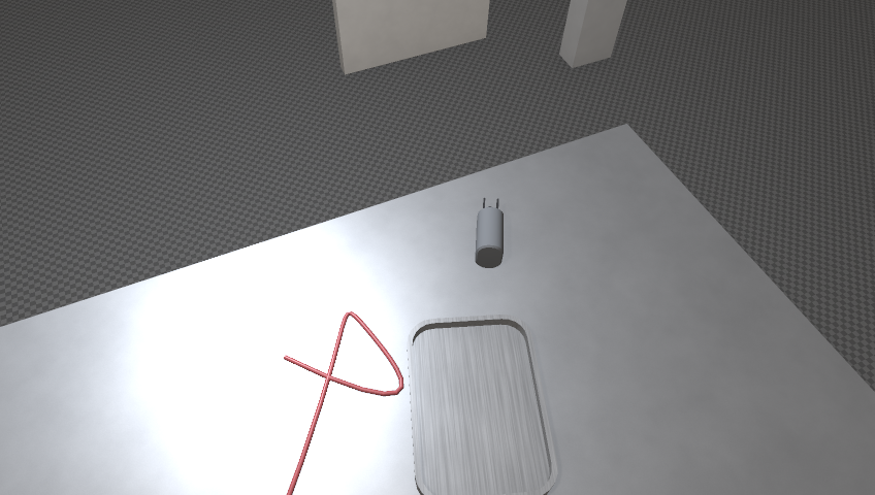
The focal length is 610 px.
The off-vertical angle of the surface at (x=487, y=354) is 90°.
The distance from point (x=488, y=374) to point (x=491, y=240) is 117 millimeters.
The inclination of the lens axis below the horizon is 54°.
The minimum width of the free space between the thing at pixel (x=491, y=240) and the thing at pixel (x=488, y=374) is 54 millimeters.
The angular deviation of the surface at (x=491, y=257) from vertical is 0°.
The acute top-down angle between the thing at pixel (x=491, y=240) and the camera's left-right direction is 86°.
